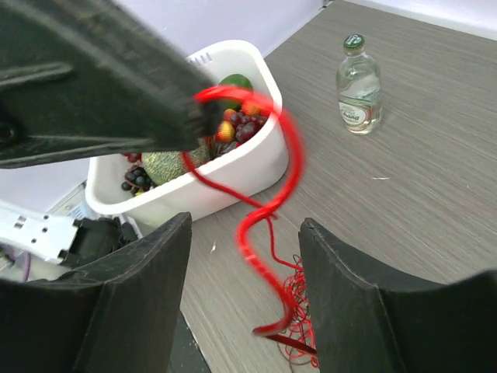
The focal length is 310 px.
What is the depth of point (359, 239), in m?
0.434
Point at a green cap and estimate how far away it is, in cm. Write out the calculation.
Pixel: (354, 42)
Endpoints: (343, 42), (363, 42)
Apparent size = 363 - 343 = 20 px
Physical size ~ 2.6 cm
Depth = focal length * physical size / apparent size = 310 * 2.6 / 20 = 40.3 cm
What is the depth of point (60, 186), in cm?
71.5
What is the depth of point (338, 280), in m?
0.086
